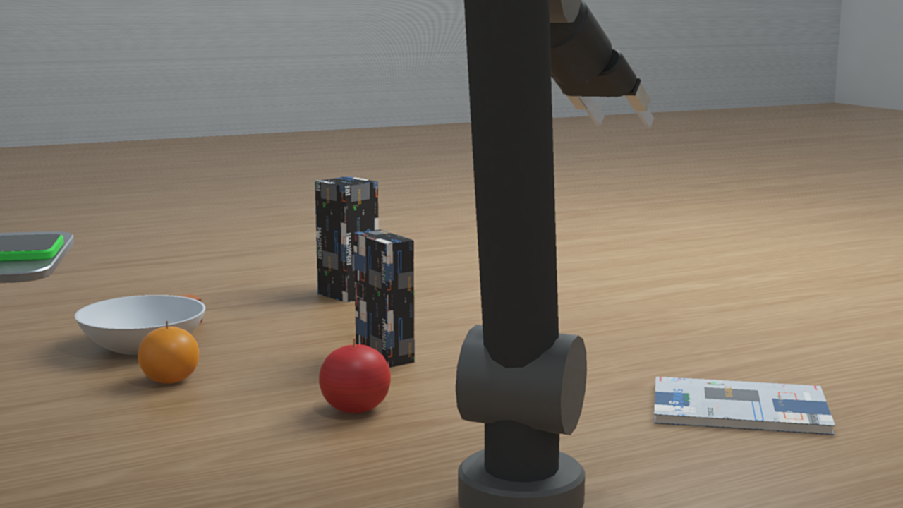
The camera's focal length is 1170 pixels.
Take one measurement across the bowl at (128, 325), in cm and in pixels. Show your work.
True span ≈ 15.2 cm
Edges: (82, 330), (201, 319)
Span in pixels = sqrt((201 - 82)^2 + (330 - 319)^2) = 120 px
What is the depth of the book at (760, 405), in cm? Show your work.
True span ≈ 19.5 cm
Edges: (654, 399), (829, 410)
Span in pixels = sqrt((829 - 654)^2 + (410 - 399)^2) = 175 px
Distance from the camera = focal length * true span / span in pixels = 1170 * 19.5 / 175 = 130.4 cm
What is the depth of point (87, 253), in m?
2.176
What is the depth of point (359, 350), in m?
1.338
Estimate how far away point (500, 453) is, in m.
1.078
